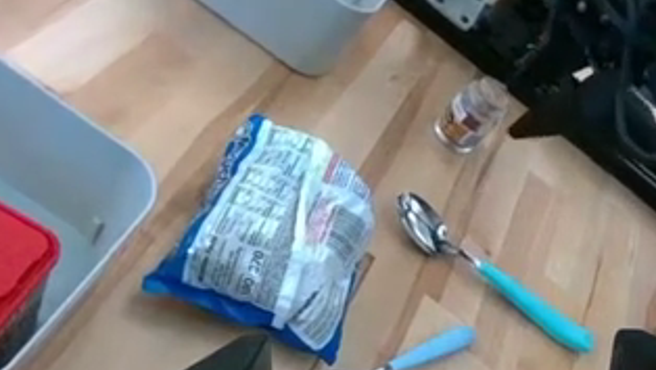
Is pixel x=97, y=350 less than 50 centimeters out from the lens? Return a boolean.
true
Estimate the camera's range to pixel x=310, y=176. [cm]
Maybe 40.9 centimeters.
Camera-to-pixel x=326, y=212 range (cm)?
Looks like 40.1 centimeters.
What depth would a depth sensor at the camera report for pixel x=492, y=368 (cm)?
About 46.5 centimeters from the camera.
Could you estimate how far pixel x=563, y=291 is from the camera (cm)?
About 54.6 centimeters from the camera.
how far behind pixel x=69, y=348, depth-wise, is pixel x=563, y=256 (cm)?
Close to 21.9 centimeters.
Between pixel x=563, y=291 and pixel x=310, y=176, how far is it (cm)?
approx 26.4 centimeters
